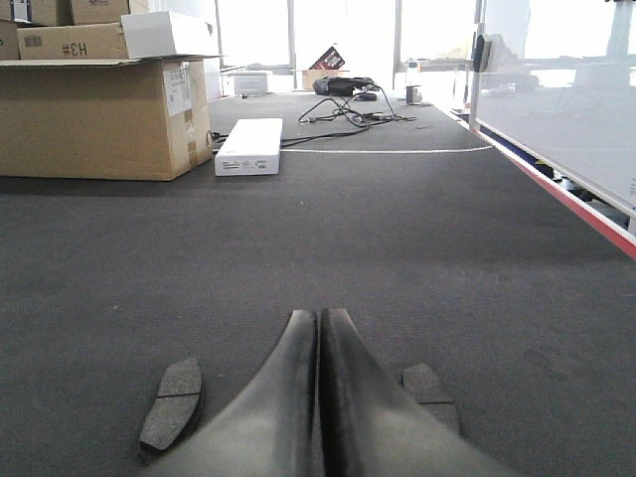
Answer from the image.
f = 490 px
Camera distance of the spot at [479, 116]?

1.689 metres

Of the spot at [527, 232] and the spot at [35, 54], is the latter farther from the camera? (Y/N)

Y

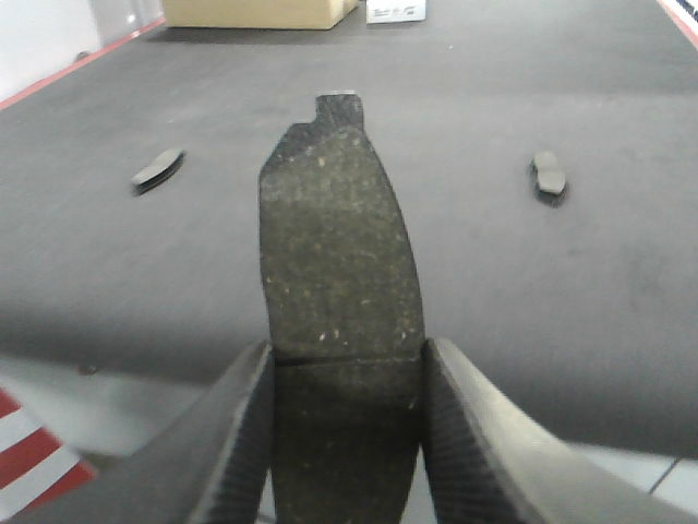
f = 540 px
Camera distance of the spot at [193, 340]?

0.510 metres

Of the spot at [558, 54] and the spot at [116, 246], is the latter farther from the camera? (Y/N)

N

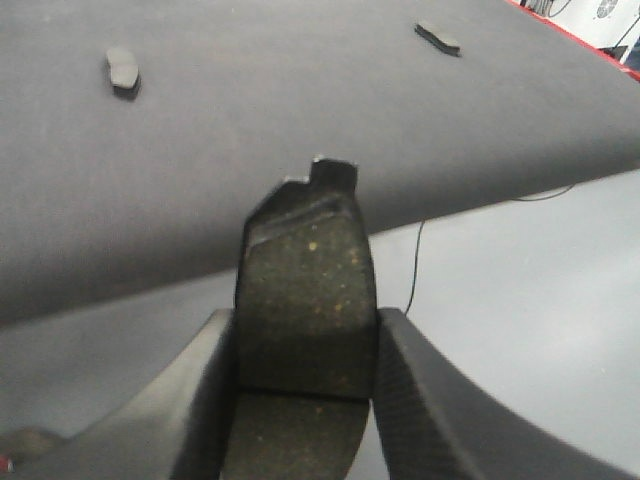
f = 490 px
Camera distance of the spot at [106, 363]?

1.128 metres

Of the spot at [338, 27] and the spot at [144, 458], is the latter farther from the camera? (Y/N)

N

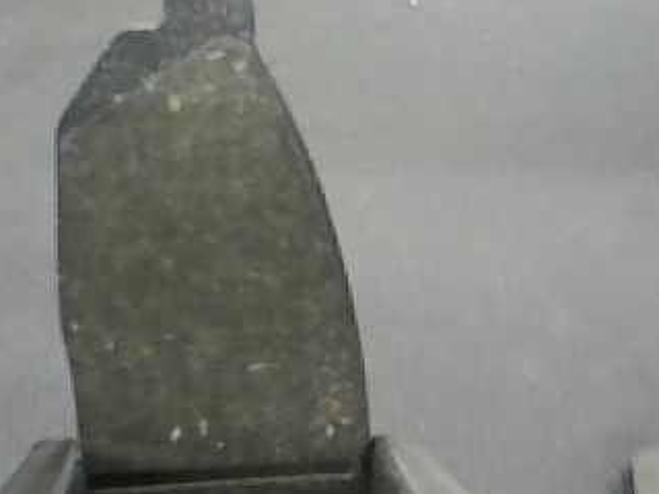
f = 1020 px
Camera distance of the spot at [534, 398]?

0.486 metres

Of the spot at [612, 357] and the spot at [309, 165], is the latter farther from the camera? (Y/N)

N

